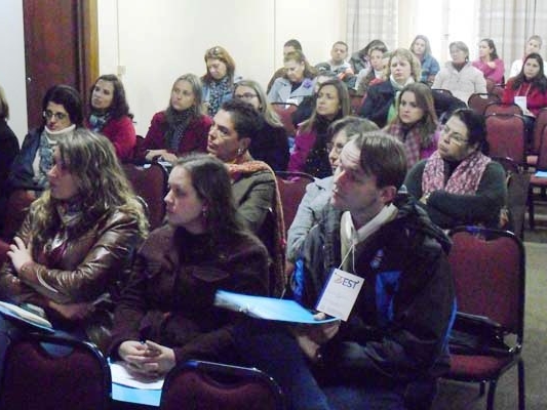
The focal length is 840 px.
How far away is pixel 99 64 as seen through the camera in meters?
7.02

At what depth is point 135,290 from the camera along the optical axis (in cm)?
250

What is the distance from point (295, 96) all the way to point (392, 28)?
161 inches

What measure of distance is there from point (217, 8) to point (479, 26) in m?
4.31

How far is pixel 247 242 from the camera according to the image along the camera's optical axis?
96.3 inches

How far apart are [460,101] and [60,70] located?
3216 mm

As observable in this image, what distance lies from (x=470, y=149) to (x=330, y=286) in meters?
2.00

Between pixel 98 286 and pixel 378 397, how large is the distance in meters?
1.02

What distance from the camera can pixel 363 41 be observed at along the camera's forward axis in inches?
457

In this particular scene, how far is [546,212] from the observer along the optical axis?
22.0 feet

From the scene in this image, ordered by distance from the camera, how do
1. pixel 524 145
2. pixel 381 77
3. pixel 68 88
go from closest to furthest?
pixel 68 88
pixel 524 145
pixel 381 77

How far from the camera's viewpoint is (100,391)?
208 centimetres

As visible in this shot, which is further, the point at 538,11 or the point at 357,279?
the point at 538,11

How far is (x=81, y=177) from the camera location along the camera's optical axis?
9.30ft

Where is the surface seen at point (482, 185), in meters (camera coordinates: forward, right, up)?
(3.95, 0.99, 0.09)

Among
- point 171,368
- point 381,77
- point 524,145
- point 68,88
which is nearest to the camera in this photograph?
point 171,368

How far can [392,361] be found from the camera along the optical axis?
2144 mm

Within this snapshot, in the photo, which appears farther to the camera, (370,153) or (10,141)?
(10,141)

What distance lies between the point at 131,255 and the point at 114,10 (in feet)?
15.9

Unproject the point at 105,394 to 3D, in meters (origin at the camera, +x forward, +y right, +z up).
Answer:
(2.07, -0.41, -0.46)

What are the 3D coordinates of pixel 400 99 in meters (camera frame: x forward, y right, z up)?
(4.78, 0.72, 0.60)

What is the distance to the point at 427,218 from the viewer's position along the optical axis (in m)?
2.20

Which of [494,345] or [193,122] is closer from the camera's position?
[494,345]
